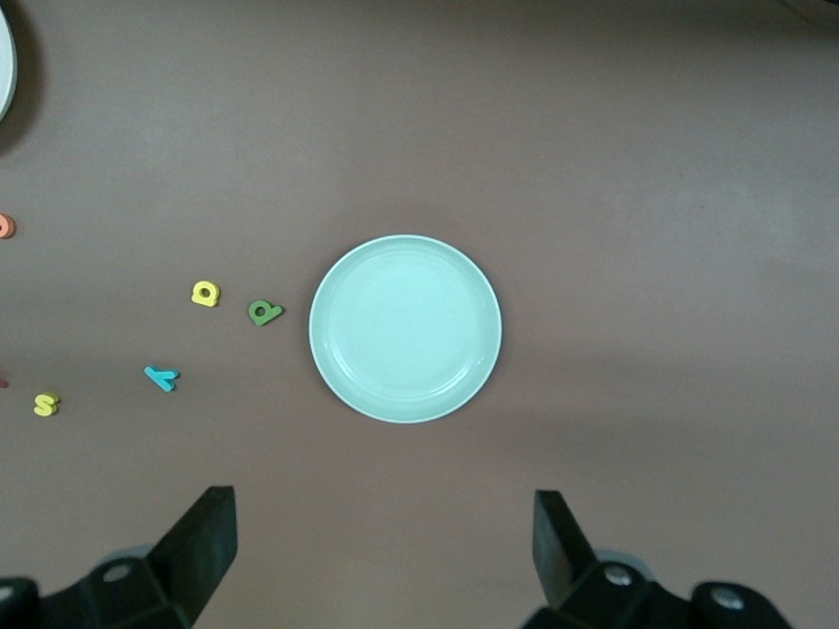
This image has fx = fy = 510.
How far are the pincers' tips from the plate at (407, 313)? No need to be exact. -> about 0.39 metres
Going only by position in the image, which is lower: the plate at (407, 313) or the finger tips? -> the finger tips
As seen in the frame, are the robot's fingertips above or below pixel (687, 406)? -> below
